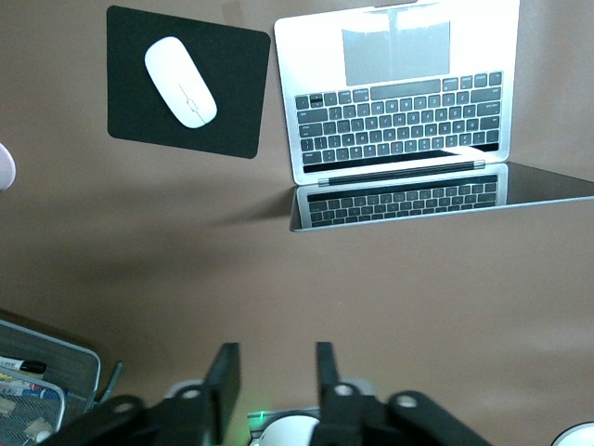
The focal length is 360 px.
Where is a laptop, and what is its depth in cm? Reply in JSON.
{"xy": [399, 92], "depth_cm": 47.1}
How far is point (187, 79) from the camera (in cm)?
45.3
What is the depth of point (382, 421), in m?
0.11
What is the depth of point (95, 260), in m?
0.56
